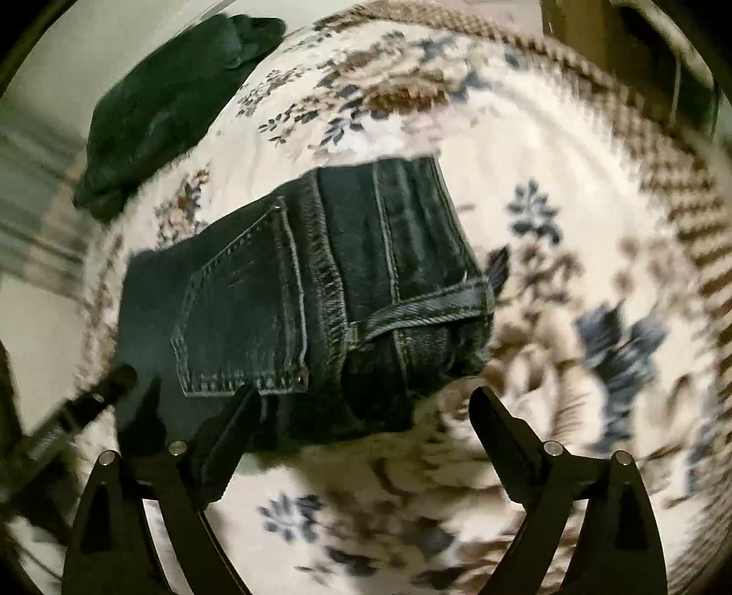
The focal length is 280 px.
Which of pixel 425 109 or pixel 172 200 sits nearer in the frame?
pixel 425 109

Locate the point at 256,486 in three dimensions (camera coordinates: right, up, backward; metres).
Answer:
(-0.107, -0.172, -0.220)

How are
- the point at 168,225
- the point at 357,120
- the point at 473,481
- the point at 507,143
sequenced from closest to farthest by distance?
the point at 473,481, the point at 507,143, the point at 357,120, the point at 168,225

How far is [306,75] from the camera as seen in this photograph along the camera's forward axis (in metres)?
0.375

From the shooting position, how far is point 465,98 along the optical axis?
0.780ft

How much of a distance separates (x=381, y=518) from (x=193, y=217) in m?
0.440

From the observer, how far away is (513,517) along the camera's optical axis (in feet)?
0.480

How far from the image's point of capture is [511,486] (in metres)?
0.067

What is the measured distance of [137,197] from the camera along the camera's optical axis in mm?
492

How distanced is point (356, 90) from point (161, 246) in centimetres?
38.3

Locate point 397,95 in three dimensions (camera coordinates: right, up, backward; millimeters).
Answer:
(38, 263, -272)

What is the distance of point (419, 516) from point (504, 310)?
17.0 centimetres

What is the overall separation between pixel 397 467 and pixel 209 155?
54.3cm

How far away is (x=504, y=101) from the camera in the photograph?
219 mm

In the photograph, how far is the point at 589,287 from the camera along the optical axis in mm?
162

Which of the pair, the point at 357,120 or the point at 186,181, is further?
the point at 186,181

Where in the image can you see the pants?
[320,298]

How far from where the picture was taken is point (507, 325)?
0.186 m
